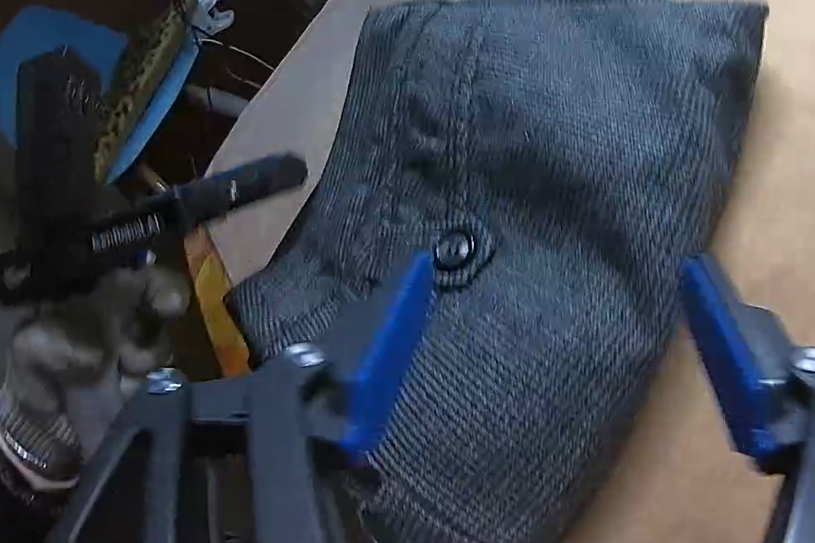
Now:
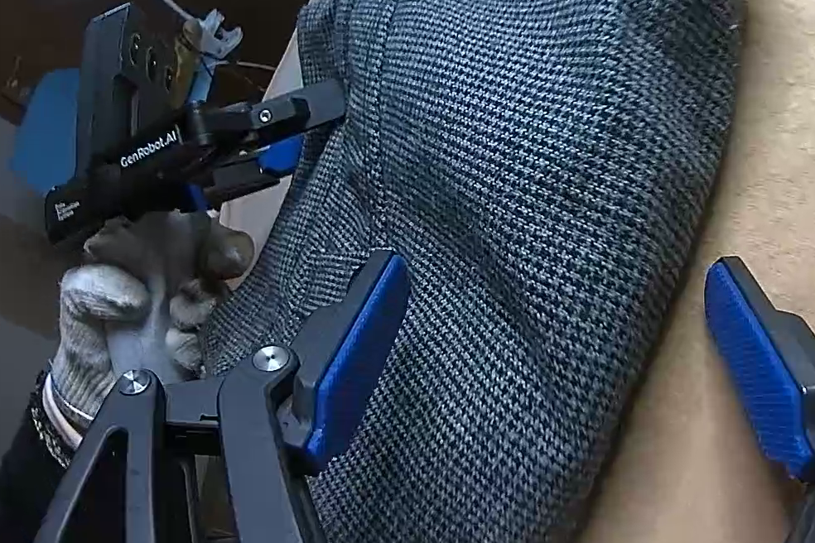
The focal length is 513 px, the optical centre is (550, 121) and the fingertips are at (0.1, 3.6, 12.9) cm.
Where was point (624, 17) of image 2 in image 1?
[697, 78]
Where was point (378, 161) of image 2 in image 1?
[468, 150]
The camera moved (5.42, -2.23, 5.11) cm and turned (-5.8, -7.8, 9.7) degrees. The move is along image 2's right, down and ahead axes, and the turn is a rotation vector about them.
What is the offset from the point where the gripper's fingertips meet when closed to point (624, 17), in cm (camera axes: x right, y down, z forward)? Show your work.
Same point in image 1: (697, 78)
Lens distortion: small
Without the rotation = (697, 78) rotated by (5.8, 7.8, -9.7) degrees = (764, -10)
Parallax in x = 764 - 624 = 140 px
Pixels from centre = 764 - 550 = 214 px
Depth = (focal length * move right - pixels from centre * move ahead) / parallax = (513 * 5.42 - 214 * 5.11) / 140 = (2780.46 - 1093.54) / 140 = 1686.92 / 140 = 12.0 cm
Right of the camera = (x - centre x) * depth / focal length = (624 - 550) * 12.0 / 513 = 1.7 cm
Down from the camera = (y - centre y) * depth / focal length = (17 - 121) * 12.0 / 513 = -2.4 cm
Offset = (right, down, depth) - fingertips = (1.7, -2.4, 12.0) - (0.1, 3.6, 12.9) = (1.6, -6.0, -0.9) cm
Would closing now pinch that exact spot? no
